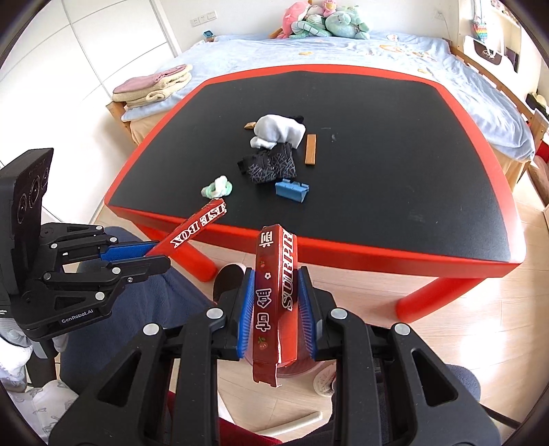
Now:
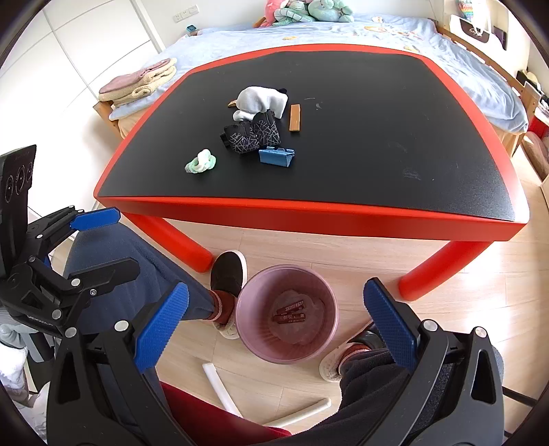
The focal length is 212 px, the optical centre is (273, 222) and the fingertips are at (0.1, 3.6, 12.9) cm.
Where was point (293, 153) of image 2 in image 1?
[307, 189]
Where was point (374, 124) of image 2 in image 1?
[385, 162]
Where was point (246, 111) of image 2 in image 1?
[264, 139]
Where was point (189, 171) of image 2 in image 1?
[205, 195]
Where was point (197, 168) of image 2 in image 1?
[213, 194]
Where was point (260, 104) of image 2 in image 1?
[278, 134]
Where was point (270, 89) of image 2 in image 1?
[288, 119]
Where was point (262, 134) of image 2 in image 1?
[279, 167]
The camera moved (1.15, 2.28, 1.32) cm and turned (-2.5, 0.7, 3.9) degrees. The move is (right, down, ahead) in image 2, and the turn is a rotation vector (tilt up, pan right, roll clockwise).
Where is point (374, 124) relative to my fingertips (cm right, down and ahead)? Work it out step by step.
In image 1: (385, 162)
Lens distortion: too large to triangulate
Depth by eye ≈ 21.4 cm
Right of the camera ≈ 12.0 cm
Down from the camera ≈ -11.7 cm
Offset = (right, down, depth) - fingertips = (12.0, -11.7, 21.4) - (0.1, 3.6, 12.9) = (11.9, -15.3, 8.5) cm
Between the fingers? no
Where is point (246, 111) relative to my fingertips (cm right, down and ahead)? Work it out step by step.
In image 1: (264, 139)
Lens distortion: too large to triangulate
Depth by eye ≈ 23.9 cm
Right of the camera ≈ -3.4 cm
Down from the camera ≈ -13.9 cm
Offset = (right, down, depth) - fingertips = (-3.4, -13.9, 23.9) - (0.1, 3.6, 12.9) = (-3.5, -17.5, 11.0) cm
Between the fingers? no
